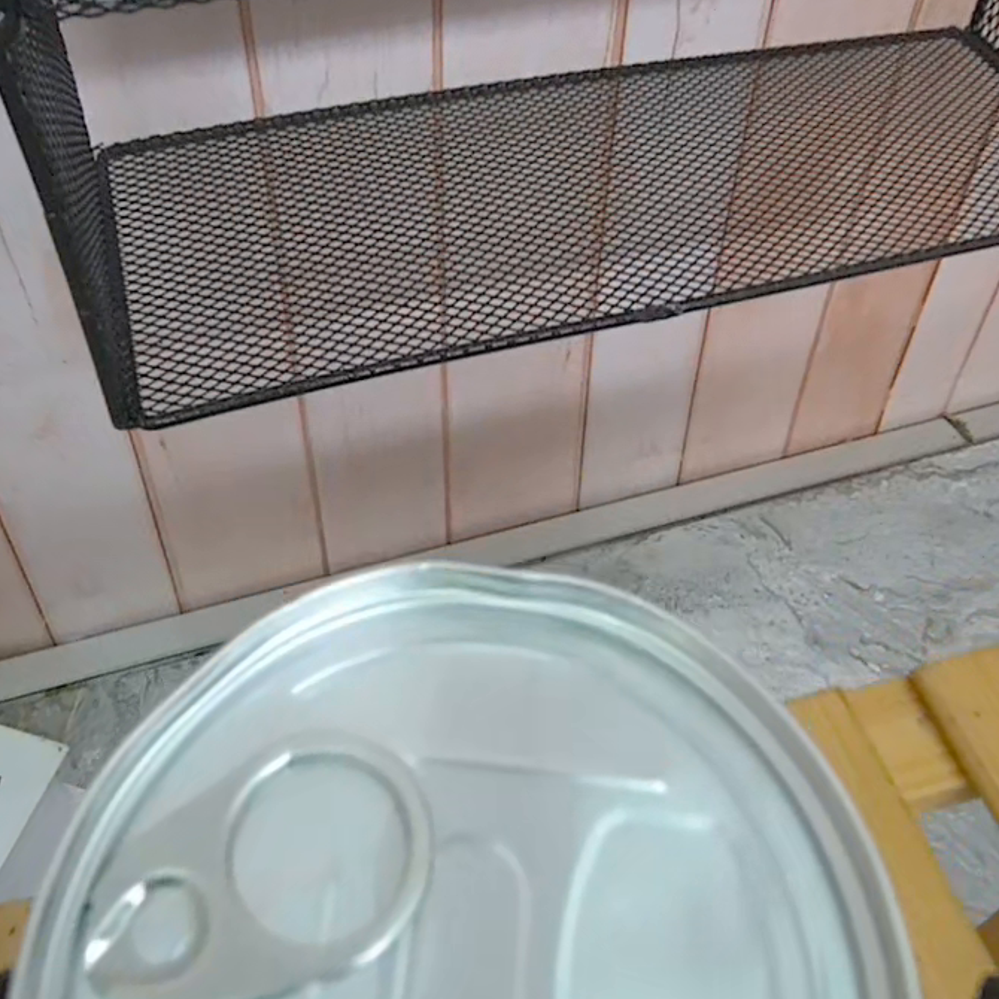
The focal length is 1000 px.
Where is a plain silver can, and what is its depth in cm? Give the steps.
Position in the image: (507, 850)
Endpoints: (27, 944), (907, 944)
Span in the image = 907 - 27 = 880 px
Actual span ~ 7.7 cm
Depth = focal length * actual span / span in the image = 1000 * 7.7 / 880 = 8.8 cm
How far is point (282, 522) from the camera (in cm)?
49.2
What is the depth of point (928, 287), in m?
0.525
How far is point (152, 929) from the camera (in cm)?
8.8
